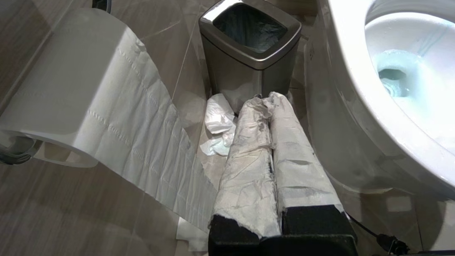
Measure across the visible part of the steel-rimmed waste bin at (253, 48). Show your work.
Physical span ≈ 24.3 cm
Opposite edges: (205, 58), (298, 40)
Span in the image = √((298 − 205)² + (58 − 40)²) = 95 px
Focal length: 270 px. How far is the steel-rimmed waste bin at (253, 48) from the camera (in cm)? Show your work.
Depth = focal length × physical span / span in the image = 270 × 24.3 / 95 = 69.1 cm
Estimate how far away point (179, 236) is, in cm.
65.8
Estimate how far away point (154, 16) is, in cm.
45.2
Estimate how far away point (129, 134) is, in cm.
20.8
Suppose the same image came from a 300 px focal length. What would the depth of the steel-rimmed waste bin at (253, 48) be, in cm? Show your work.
Depth = focal length × physical span / span in the image = 300 × 24.3 / 95 = 76.7 cm
